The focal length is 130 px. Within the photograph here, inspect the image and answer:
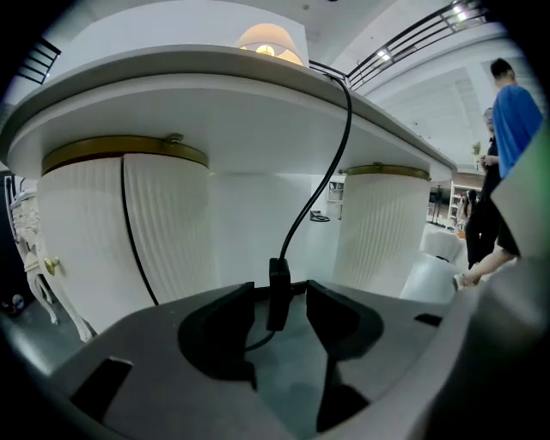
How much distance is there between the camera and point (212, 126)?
4.87 inches

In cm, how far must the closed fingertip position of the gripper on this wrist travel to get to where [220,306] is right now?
6.5

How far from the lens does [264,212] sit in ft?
2.032

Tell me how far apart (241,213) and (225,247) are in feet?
0.612

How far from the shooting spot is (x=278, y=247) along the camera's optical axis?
2.213 ft

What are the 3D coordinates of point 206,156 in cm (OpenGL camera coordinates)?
(-15.1, 13.6, -24.4)

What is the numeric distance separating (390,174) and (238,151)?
1.152 feet

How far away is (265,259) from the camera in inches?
26.46

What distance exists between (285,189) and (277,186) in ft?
0.148

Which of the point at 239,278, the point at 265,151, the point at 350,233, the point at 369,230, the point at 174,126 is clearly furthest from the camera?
the point at 239,278

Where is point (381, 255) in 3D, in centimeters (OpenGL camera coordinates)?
(28.3, -9.7, -28.7)

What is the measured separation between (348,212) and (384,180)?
14.8cm

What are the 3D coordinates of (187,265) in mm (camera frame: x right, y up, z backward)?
(-153, -80, -190)

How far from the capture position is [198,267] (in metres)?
0.220

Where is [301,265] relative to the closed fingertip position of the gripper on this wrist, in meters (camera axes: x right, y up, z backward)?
(0.138, -0.226, -0.638)

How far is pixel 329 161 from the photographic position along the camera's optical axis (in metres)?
0.310

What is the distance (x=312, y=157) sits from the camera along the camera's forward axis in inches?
11.35

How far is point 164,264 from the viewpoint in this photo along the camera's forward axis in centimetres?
14.6

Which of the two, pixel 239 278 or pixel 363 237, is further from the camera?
pixel 239 278

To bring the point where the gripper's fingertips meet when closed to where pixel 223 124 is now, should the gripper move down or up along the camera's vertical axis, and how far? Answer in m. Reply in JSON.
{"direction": "up", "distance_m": 0.161}

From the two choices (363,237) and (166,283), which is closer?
(166,283)

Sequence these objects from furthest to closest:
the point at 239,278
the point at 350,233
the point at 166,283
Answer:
the point at 239,278 → the point at 350,233 → the point at 166,283

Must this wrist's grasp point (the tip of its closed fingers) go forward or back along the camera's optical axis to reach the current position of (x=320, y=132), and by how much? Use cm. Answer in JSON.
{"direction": "forward", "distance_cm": 3.7}

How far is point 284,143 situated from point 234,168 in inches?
11.22

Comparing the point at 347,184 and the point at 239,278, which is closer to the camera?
the point at 347,184

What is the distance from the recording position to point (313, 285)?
87mm

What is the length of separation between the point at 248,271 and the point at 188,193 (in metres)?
0.575
